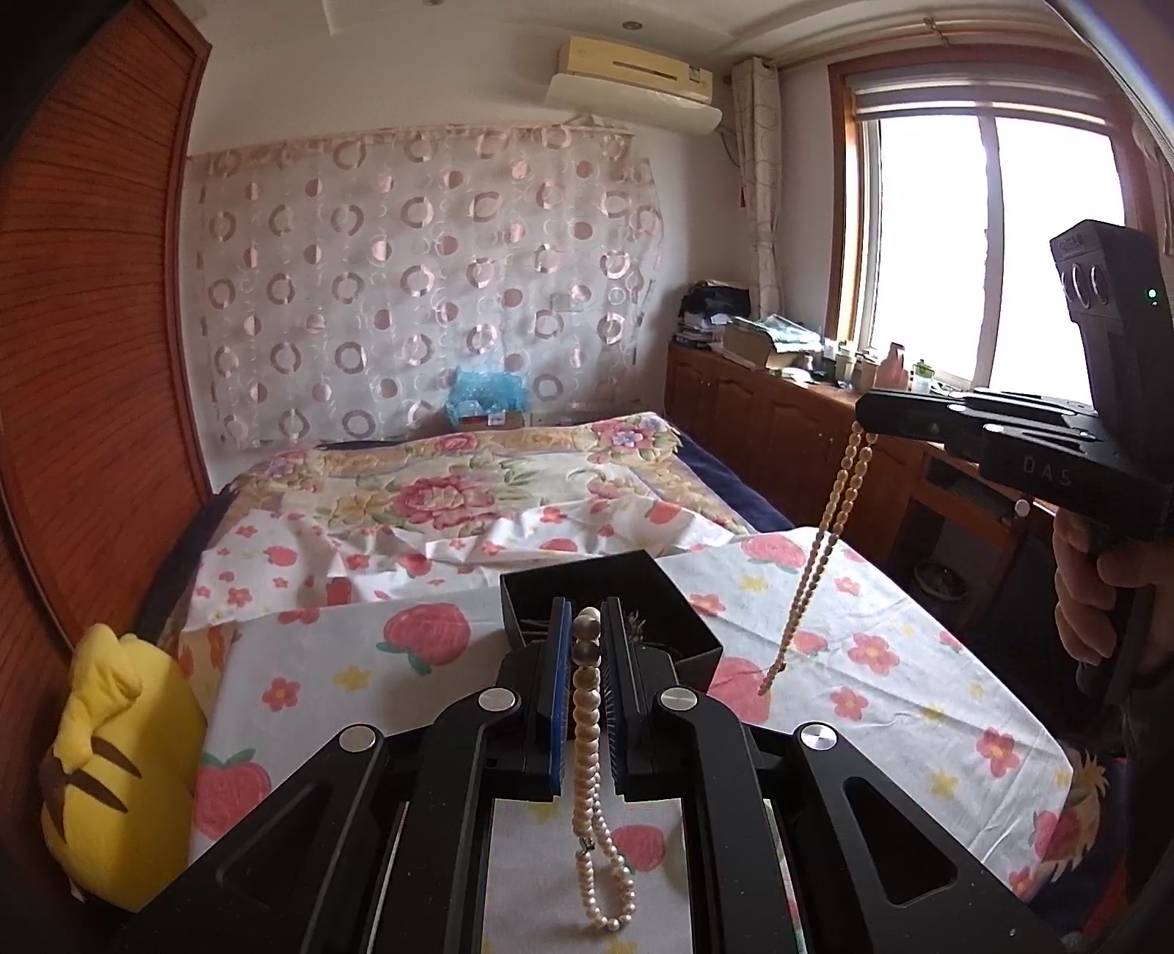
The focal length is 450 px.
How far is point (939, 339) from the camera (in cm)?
135.9
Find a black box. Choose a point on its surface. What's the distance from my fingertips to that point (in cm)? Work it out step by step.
Where the fingertips would meet: at (585, 617), depth ≈ 13.1 cm
Black box: at (633, 577), depth ≈ 38.6 cm
Ahead = object depth − fingertip depth = 38.6 − 13.1 = 25.5 cm
Right of the fingertips ≈ 4.1 cm
Down from the fingertips ≈ 3.3 cm
Straight-line distance = √(ahead² + right² + down²) = √(25.5² + 4.1² + 3.3²) = 26.0 cm
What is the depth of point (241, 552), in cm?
74.1
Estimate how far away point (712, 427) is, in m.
2.104
